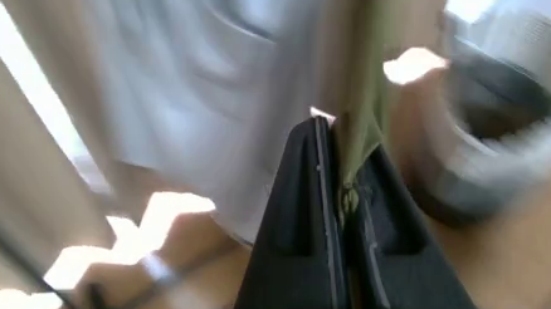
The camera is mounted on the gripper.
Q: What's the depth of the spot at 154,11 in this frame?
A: 48.9 centimeters from the camera.
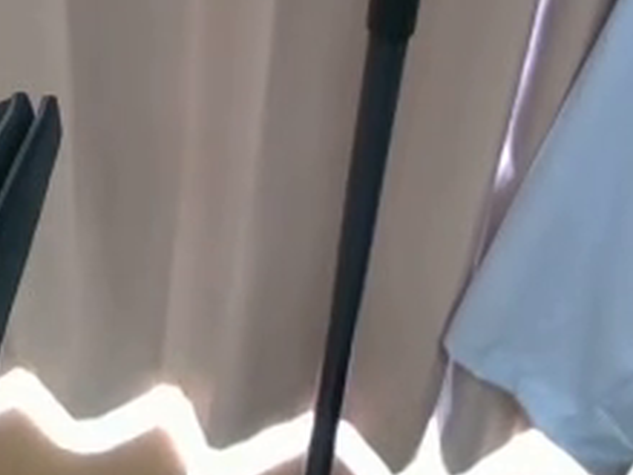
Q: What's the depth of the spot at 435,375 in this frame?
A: 99.2 centimeters from the camera.
